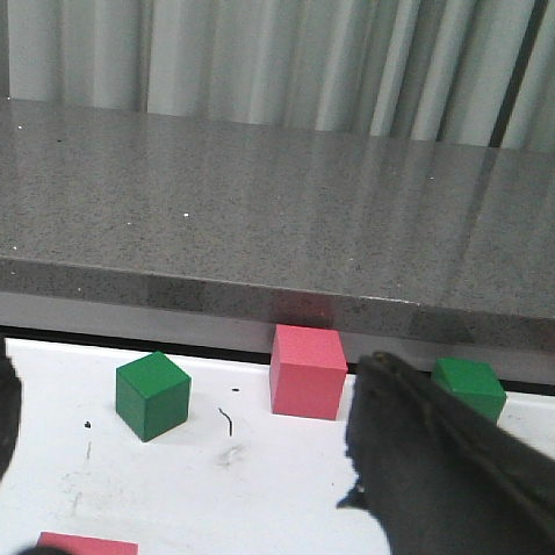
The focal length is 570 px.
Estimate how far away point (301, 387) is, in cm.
51.6
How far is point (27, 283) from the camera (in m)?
0.578
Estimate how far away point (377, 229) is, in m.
0.696
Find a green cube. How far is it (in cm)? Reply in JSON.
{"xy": [152, 388], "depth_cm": 47.9}
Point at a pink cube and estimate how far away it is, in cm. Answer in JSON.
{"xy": [307, 365], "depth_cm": 50.5}
